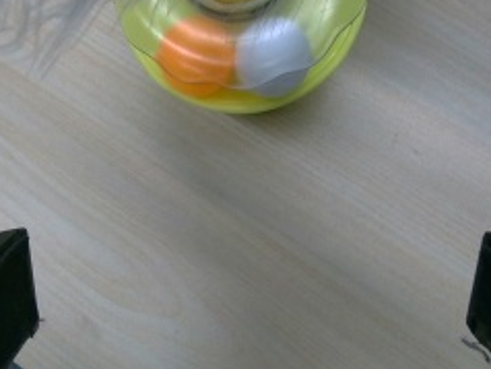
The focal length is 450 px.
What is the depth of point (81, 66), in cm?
20.2
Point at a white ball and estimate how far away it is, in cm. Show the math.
Pixel: (275, 54)
Opposite edges: (271, 20), (278, 96)
Size in the image = sqrt((278 - 271)^2 + (96 - 20)^2) = 76 px
True size: about 2.4 cm
Distance from the camera = focal length * true size / size in the image = 450 * 2.4 / 76 = 14.2 cm
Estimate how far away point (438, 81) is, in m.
0.183
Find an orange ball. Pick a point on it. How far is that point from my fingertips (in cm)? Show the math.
Where the fingertips would meet: pixel (247, 242), depth: about 11.2 cm
Orange ball: pixel (194, 56), depth: about 14.3 cm
Forward = object depth - fingertip depth = 14.3 - 11.2 = 3.1 cm
Right of the fingertips: about -1.4 cm
Down from the fingertips: about -5.8 cm
Distance = sqrt(forward^2 + right^2 + down^2) = sqrt(3.1^2 + (-1.4)^2 + (-5.8)^2) = 6.7 cm
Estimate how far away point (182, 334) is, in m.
0.189
